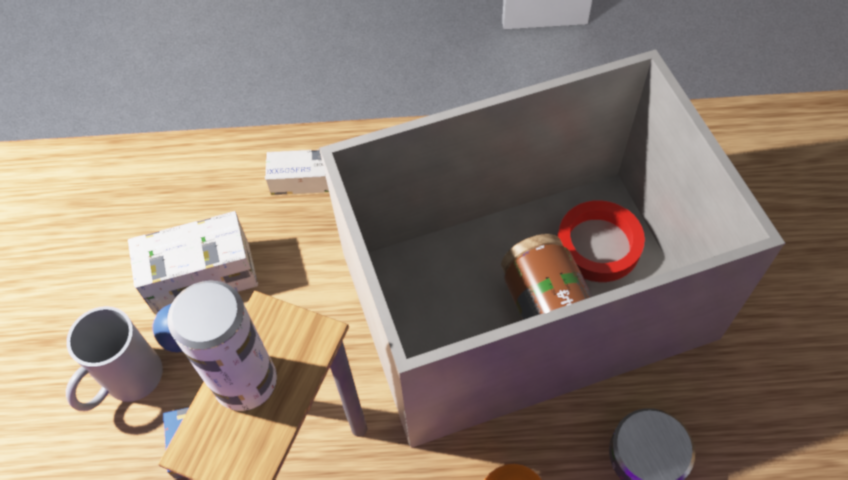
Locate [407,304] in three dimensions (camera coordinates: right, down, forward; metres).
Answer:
(-0.020, 0.077, 1.002)

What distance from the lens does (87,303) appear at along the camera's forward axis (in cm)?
102.0

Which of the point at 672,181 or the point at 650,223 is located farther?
the point at 650,223

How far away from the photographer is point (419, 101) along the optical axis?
2.25 metres

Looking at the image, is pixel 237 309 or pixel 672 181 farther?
pixel 672 181

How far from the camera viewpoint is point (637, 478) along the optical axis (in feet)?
2.82

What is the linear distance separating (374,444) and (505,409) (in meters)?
0.15

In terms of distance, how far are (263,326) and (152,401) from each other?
308 mm

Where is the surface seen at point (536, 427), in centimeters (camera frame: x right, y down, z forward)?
(12.4, 20.7, 92.4)

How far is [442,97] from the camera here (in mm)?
2249

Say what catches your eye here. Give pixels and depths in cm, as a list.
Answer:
- can (223, 344): 57.4 cm

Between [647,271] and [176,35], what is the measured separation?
71.06 inches

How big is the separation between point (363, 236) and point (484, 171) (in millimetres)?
165

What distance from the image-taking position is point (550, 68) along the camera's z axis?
7.513ft

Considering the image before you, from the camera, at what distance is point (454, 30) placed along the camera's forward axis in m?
2.37

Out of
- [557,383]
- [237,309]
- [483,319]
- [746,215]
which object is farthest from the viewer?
[483,319]

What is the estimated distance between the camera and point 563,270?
929 mm

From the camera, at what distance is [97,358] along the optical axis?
0.95 meters
